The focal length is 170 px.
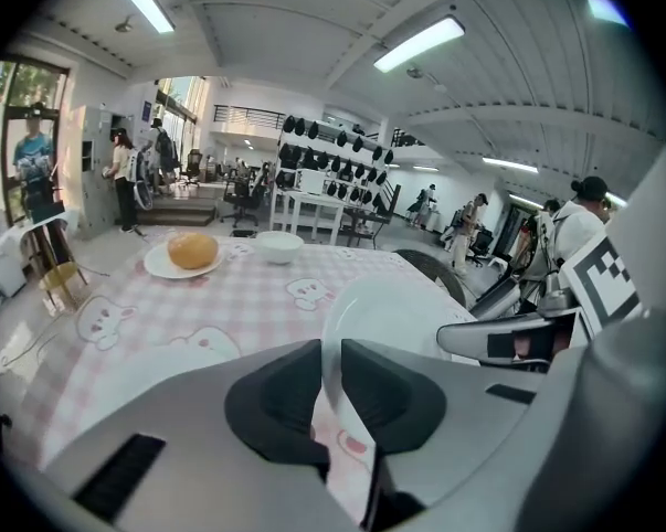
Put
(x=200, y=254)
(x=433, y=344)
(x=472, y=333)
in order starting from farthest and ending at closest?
(x=200, y=254) > (x=433, y=344) > (x=472, y=333)

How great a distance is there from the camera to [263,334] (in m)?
0.19

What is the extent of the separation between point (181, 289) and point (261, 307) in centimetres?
13.5

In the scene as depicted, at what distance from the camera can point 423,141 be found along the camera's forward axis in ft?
10.76

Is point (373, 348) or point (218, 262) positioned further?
point (218, 262)

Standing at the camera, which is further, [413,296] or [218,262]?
[218,262]

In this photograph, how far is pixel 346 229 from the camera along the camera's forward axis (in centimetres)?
247.2

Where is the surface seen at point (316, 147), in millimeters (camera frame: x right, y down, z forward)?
(-253, -1865, 2270)

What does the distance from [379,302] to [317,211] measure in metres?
2.58

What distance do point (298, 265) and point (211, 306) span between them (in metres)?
0.20

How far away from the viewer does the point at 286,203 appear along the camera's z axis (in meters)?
2.26

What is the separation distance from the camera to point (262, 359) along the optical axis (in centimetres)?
7.8

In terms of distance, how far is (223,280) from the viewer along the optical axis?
255 millimetres

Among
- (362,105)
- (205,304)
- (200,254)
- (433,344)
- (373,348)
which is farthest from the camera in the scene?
(362,105)

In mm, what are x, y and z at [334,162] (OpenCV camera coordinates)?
(25, -1696, 2468)

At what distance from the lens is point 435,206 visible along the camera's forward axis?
5.32 metres

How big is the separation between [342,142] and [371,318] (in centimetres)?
300.6

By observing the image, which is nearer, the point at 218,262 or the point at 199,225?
the point at 218,262

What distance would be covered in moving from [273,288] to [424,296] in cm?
22.8

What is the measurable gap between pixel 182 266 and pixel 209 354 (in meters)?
0.18

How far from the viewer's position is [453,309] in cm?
33.6

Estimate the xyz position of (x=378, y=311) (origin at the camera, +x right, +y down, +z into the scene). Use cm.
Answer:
(3.8, 3.9, 13.7)

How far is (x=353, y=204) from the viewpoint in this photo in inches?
119.19
